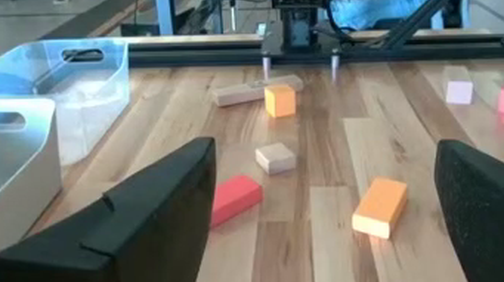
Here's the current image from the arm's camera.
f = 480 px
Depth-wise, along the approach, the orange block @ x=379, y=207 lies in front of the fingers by 22 centimetres.
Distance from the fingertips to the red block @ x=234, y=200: 30 centimetres.
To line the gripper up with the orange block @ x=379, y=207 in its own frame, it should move 6 centimetres to the right and 17 centimetres down.
